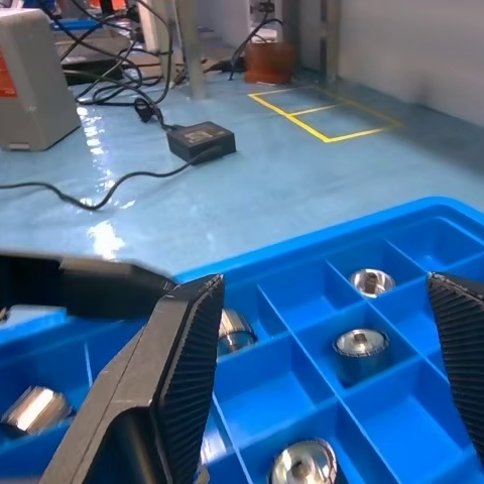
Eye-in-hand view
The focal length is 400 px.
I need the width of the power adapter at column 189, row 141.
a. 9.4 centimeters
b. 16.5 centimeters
a.
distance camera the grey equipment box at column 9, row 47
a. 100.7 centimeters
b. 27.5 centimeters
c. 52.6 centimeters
c.
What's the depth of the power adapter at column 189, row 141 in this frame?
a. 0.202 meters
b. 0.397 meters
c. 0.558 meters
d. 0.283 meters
c.
